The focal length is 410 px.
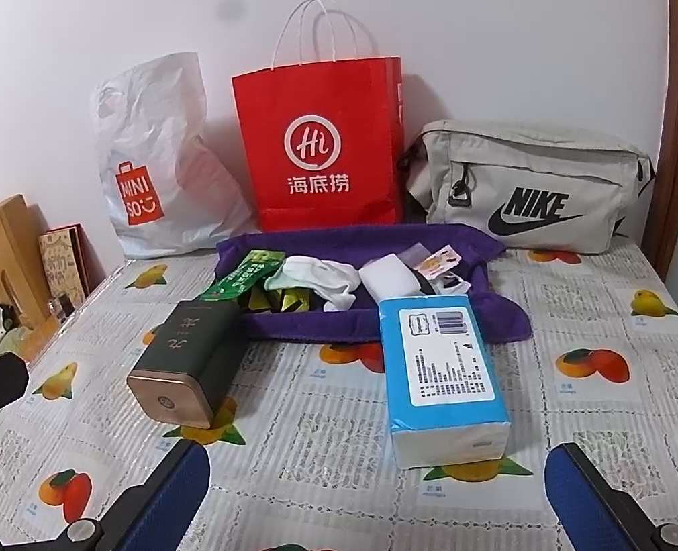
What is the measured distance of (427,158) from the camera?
0.581 m

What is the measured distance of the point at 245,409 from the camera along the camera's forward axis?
379 millimetres

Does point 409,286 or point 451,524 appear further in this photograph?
point 409,286

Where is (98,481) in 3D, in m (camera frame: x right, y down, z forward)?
(-0.233, 0.183, 0.306)

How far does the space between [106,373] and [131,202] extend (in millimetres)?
290

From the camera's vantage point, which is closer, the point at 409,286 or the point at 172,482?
the point at 172,482

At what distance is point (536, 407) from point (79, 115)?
1.000 m

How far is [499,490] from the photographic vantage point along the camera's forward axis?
0.880 feet

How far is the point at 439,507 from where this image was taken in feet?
0.870

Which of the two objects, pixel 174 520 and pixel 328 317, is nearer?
pixel 174 520

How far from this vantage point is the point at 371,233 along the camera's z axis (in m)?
0.595

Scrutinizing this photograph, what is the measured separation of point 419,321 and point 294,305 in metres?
0.167

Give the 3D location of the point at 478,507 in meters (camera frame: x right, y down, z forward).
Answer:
(0.103, 0.171, 0.260)

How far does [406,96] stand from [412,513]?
61.1 centimetres

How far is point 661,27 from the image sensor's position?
45.6 centimetres

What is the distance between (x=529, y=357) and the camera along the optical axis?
0.388 meters

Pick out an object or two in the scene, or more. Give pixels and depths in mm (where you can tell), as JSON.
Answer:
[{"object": "dark tin box", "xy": [188, 362], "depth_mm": 350}, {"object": "blue tissue pack", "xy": [440, 372], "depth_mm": 311}, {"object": "purple cloth", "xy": [433, 242]}]

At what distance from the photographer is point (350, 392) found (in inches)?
15.06
